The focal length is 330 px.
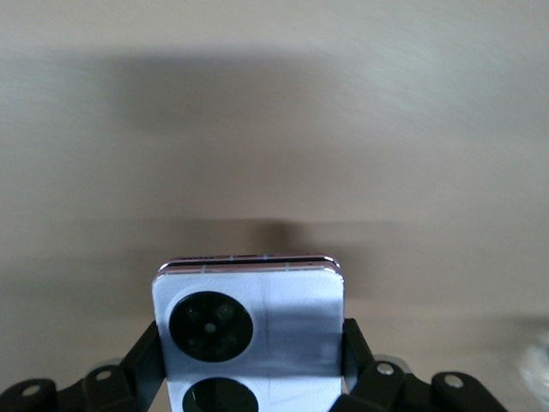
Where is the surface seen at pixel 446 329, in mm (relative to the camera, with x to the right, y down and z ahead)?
(101, 72, 195)

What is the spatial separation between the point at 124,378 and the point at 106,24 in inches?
5.70

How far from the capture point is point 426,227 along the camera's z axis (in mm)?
174

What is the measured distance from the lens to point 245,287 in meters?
0.125

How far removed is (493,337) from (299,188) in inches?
5.89

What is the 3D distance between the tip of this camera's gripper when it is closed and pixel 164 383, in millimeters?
96

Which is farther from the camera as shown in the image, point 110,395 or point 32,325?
point 32,325

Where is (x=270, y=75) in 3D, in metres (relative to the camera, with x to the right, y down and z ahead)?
(-0.003, -0.060, 0.151)

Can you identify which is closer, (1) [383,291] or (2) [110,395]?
(2) [110,395]

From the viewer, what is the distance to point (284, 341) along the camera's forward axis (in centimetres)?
13.1

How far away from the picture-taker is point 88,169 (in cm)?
16.9

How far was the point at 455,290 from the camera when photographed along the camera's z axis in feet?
0.612

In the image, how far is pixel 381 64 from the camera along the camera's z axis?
5.85 inches

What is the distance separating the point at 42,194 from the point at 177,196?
0.072 m

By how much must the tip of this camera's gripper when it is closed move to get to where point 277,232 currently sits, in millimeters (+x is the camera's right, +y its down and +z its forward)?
(11, -47, 14)

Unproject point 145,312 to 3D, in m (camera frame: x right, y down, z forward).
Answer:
(-0.078, 0.062, 0.197)

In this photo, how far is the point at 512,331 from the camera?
0.195m

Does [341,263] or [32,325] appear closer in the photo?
[341,263]

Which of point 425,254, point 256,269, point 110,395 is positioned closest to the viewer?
point 110,395

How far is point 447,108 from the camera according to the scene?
154 mm

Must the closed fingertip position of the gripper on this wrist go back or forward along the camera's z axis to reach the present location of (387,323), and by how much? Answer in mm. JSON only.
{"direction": "forward", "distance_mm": 31}

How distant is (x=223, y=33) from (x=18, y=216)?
0.481 feet

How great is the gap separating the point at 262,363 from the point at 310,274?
0.143 feet

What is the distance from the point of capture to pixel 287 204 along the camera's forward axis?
172 mm

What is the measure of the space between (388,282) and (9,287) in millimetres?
221

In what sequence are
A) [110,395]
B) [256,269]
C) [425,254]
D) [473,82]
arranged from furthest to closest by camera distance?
[425,254] > [473,82] > [256,269] > [110,395]

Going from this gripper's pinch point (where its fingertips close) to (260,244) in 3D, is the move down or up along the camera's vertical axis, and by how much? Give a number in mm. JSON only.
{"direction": "up", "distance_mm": 40}
